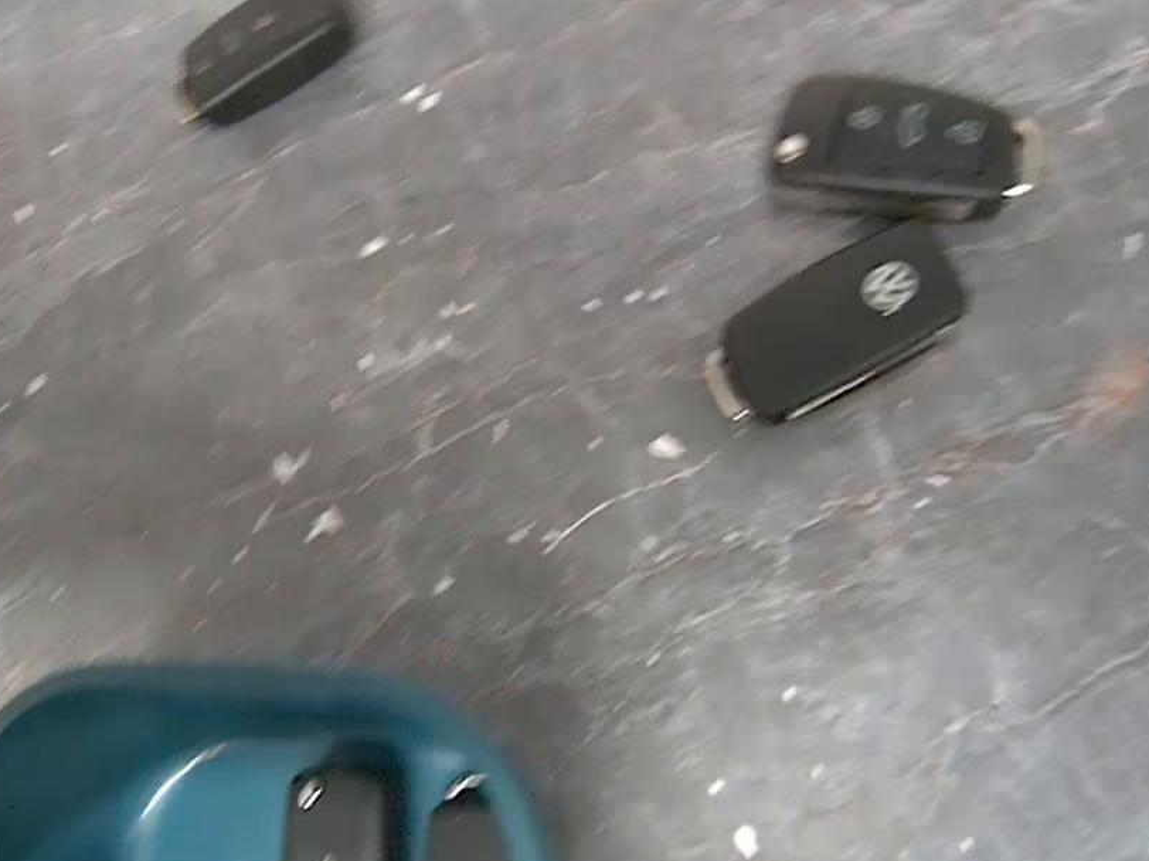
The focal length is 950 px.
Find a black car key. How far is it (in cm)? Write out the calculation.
Position in the image: (856, 315)
Edges: (802, 272), (860, 384)
Span in the image = √((860 - 802)² + (384 - 272)²) = 126 px
True span ≈ 3.4 cm
Distance from the camera = focal length · true span / span in the image = 950 · 3.4 / 126 = 25.6 cm
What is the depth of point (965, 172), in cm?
25.8
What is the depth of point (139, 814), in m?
0.297
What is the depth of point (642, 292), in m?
0.294
